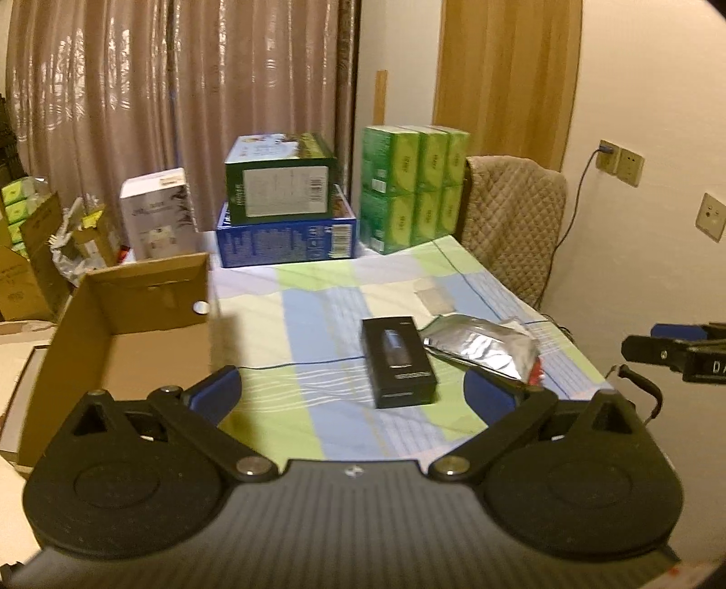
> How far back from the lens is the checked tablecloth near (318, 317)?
The camera is 21.7 inches from the checked tablecloth near (318, 317).
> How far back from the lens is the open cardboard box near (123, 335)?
The camera is 18.3 inches from the open cardboard box near (123, 335).
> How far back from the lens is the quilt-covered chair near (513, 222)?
The camera is 36.0 inches from the quilt-covered chair near (513, 222).
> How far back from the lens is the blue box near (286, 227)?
The camera is 24.9 inches from the blue box near (286, 227).
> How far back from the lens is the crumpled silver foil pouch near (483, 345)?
The camera is 17.8 inches from the crumpled silver foil pouch near (483, 345).
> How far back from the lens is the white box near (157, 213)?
The camera is 21.9 inches from the white box near (157, 213).
